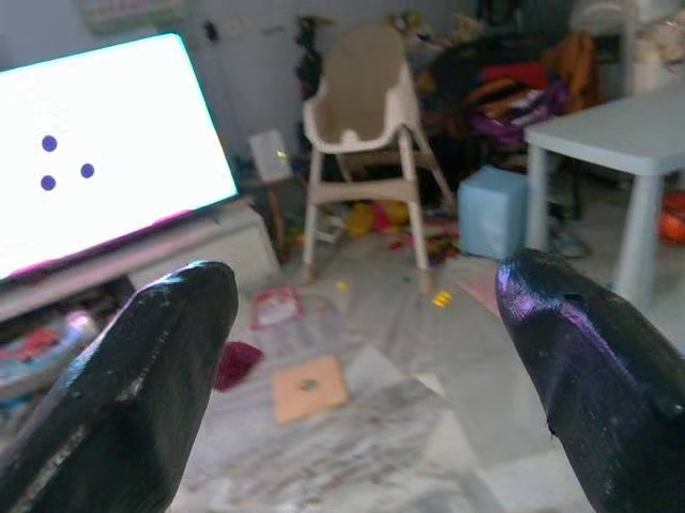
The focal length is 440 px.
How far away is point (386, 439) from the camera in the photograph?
1.051 m

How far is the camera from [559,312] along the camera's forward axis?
74mm

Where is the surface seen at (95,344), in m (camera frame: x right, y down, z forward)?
(-0.040, 0.014, 0.069)

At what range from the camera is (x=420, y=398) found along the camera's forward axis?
113.8 centimetres

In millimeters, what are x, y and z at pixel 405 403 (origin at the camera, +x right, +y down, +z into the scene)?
(152, 387, 1131)

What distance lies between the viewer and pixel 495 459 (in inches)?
37.47

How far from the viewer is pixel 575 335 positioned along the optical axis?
0.232 feet

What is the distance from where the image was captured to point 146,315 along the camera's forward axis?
0.070 meters

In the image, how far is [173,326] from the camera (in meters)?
0.069

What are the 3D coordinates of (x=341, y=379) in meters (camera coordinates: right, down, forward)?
(-0.014, 0.362, 1.258)

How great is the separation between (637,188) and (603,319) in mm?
1202

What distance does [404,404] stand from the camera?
1128mm

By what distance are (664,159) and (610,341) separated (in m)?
1.176

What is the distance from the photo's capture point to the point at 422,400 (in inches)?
44.50

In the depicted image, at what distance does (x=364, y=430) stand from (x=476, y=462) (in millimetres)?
277
